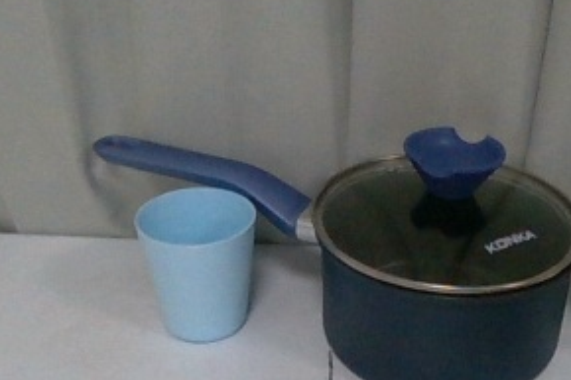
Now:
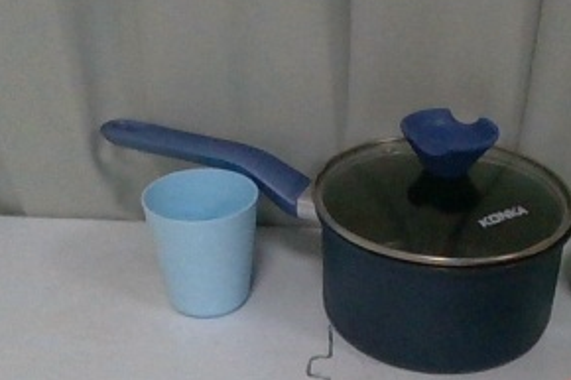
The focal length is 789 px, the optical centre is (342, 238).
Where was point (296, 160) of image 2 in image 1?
[295, 178]
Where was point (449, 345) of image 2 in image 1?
[454, 374]
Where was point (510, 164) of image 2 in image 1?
[517, 183]
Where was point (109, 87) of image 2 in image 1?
[102, 102]
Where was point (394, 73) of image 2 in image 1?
[397, 89]
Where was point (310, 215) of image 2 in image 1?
[309, 237]
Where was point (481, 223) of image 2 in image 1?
[487, 248]
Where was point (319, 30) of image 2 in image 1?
[320, 45]
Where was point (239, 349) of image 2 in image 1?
[236, 376]
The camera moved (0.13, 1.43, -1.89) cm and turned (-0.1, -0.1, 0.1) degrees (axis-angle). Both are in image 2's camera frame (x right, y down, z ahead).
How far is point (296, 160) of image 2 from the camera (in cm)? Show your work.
Same point in image 1: (295, 178)
Lens distortion: small
Without the rotation = (295, 178) rotated by (0.1, 0.1, -0.1) degrees = (296, 177)
Disparity in y = 177 - 160 = 17 px
Pixels from centre = 177 - 238 = -61 px
Depth = (focal length * move down - pixels from centre * move ahead) / disparity = (789 * 1.43 - (-61) * (-1.89)) / 17 = (1128.27 - 115.29) / 17 = 1012.98 / 17 = 59.6 cm
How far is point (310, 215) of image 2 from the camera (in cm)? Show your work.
Same point in image 1: (309, 237)
Lens distortion: small
Without the rotation = (309, 237) rotated by (0.1, 0.1, -0.1) degrees = (310, 236)
Disparity in y = 236 - 215 = 21 px
Pixels from centre = 236 - 238 = -2 px
Depth = (focal length * move down - pixels from centre * move ahead) / disparity = (789 * 1.43 - (-2) * (-1.89)) / 21 = (1128.27 - 3.78) / 21 = 1124.49 / 21 = 53.5 cm
